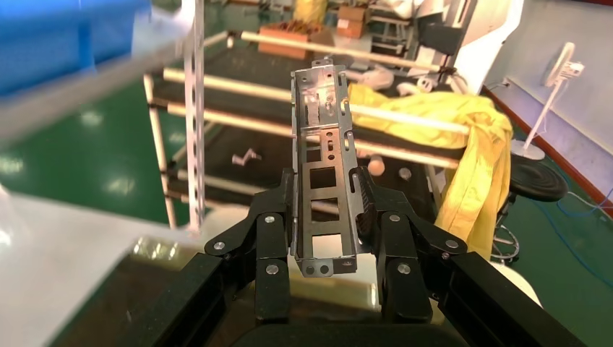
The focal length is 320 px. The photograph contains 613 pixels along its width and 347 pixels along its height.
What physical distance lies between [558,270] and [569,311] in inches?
12.04

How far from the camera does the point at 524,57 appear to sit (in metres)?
3.87

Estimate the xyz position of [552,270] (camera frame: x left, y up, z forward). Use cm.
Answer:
(-146.2, -55.7, 185.5)

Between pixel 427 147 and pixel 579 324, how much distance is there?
4.752ft

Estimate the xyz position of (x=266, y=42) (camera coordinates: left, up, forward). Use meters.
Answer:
(0.211, 0.696, 1.615)

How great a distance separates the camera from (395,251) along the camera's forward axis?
100 millimetres

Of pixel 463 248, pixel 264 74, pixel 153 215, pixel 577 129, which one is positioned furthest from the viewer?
pixel 577 129

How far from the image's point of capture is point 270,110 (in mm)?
977

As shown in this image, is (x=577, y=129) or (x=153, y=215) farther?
(x=577, y=129)

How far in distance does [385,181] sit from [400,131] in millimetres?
489

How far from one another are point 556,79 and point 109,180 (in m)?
3.60

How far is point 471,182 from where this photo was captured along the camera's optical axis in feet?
3.03

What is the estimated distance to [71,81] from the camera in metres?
0.24

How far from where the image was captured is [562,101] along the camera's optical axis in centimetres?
314.4

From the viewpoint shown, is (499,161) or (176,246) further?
(499,161)

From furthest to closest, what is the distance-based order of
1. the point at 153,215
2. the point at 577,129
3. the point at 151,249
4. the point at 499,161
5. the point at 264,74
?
the point at 577,129 > the point at 153,215 > the point at 264,74 > the point at 499,161 > the point at 151,249

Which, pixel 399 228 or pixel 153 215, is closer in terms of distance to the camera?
pixel 399 228

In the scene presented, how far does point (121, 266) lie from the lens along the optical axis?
1.409ft

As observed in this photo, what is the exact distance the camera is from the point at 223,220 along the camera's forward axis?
58.1cm

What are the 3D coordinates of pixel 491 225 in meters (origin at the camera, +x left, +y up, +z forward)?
(-0.589, -0.156, 1.001)

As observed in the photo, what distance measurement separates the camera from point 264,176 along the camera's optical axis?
135.7 centimetres

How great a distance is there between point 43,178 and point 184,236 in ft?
5.77

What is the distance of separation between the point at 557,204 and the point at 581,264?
691 mm
